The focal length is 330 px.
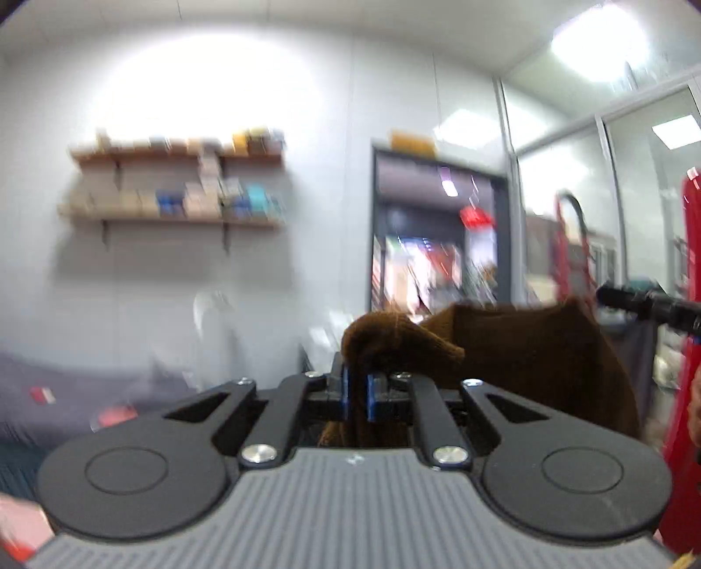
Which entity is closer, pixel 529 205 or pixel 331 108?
pixel 331 108

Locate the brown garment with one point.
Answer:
(526, 350)

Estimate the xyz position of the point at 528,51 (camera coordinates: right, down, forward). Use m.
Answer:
(1.174, -1.556, 1.539)

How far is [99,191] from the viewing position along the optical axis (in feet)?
3.98

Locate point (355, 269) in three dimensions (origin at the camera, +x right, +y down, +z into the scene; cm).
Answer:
(0.8, -6.8, 160.1)

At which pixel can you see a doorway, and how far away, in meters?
(438, 244), 1.936 meters

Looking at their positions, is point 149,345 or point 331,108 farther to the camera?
point 331,108

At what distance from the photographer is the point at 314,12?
4.689 feet

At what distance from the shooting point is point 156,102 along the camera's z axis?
4.285ft

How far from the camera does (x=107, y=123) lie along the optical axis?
4.032ft

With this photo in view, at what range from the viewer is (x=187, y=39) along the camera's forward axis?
1.33 m

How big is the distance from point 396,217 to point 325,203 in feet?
1.51

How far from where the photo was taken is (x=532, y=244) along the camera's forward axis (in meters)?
1.95

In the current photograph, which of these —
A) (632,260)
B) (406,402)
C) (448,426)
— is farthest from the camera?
(632,260)

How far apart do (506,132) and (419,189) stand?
0.83 meters

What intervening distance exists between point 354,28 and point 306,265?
1.52 meters

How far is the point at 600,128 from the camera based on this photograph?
130.9 centimetres

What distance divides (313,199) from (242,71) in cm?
85.7

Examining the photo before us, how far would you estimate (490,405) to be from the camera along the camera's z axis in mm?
79
